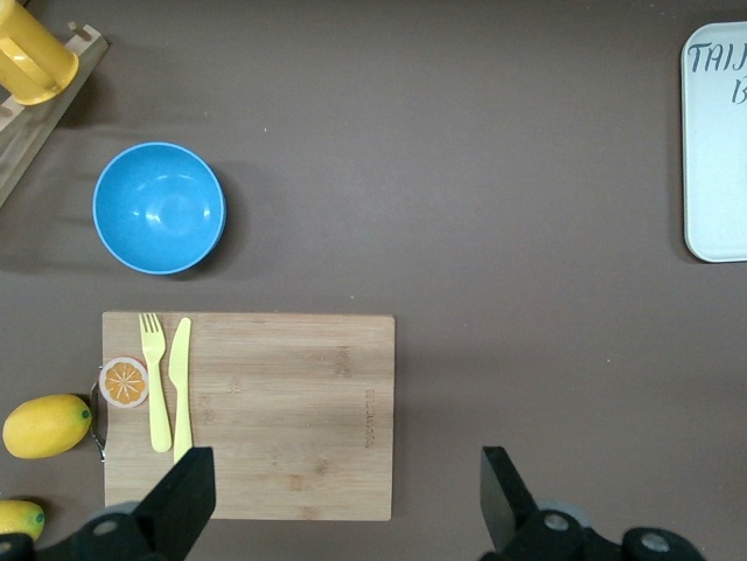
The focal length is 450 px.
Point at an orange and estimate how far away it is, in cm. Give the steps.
Position in the image: (123, 379)
Opposite edges: (123, 357), (123, 407)
Size in pixels = 407 - 357 = 50 px
Real size ≈ 5.6 cm
Depth = focal length × real size / size in pixels = 450 × 5.6 / 50 = 50.4 cm
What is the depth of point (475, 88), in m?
0.512
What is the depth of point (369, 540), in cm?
52.9
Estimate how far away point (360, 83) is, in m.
0.510
